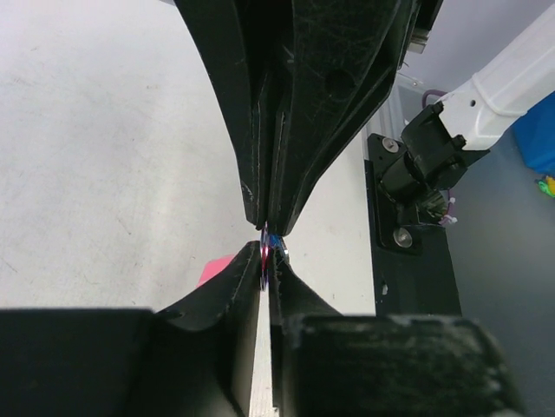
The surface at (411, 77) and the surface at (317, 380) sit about 76 cm from each other.
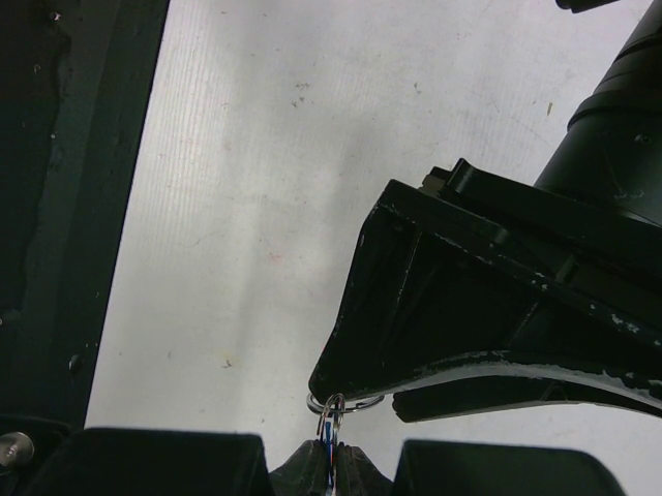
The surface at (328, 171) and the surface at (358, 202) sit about 3 cm from each other.
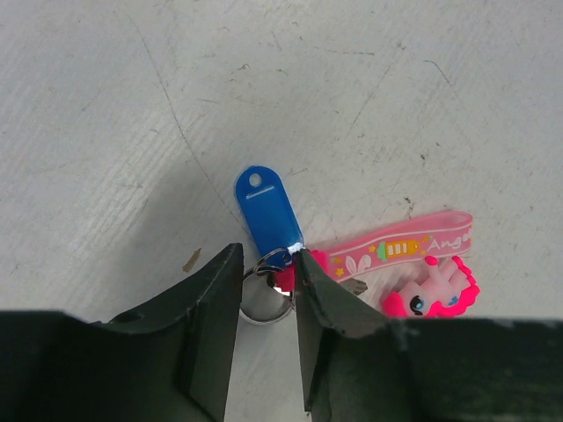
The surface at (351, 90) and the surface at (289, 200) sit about 6 cm from each other.
